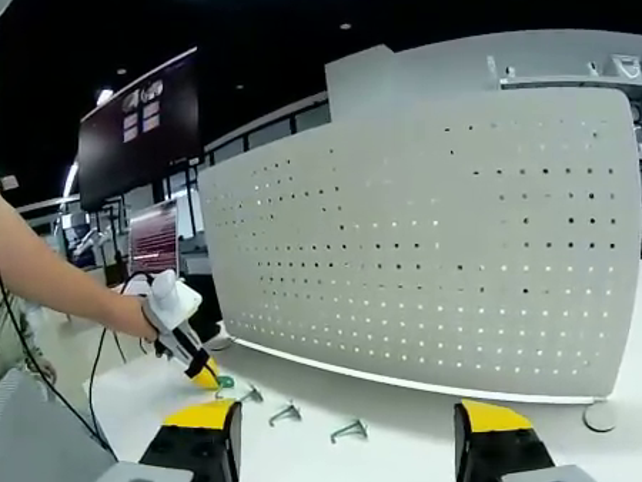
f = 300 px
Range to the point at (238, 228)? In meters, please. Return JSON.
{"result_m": 0.537}
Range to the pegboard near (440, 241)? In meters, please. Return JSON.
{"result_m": 0.326}
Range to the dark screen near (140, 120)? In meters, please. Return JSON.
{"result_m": 0.736}
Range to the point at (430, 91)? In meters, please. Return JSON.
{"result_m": 2.527}
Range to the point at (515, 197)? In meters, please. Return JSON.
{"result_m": 0.267}
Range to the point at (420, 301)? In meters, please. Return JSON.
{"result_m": 0.354}
